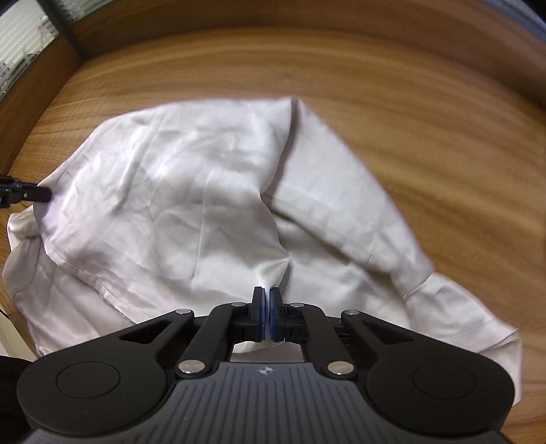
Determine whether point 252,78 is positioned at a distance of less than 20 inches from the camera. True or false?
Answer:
True.
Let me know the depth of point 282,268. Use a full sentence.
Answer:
The range from the camera to point 282,268 is 15.9 centimeters.
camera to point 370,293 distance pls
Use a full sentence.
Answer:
Point 370,293 has a depth from the camera of 15.5 centimeters.
